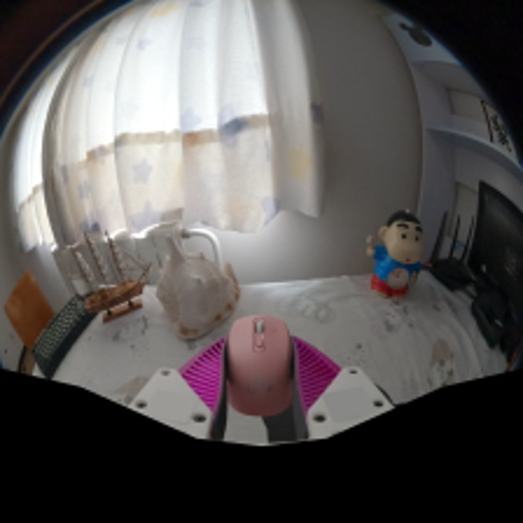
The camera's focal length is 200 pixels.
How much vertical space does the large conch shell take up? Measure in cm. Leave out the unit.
16
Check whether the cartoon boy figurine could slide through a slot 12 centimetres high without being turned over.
Nope.
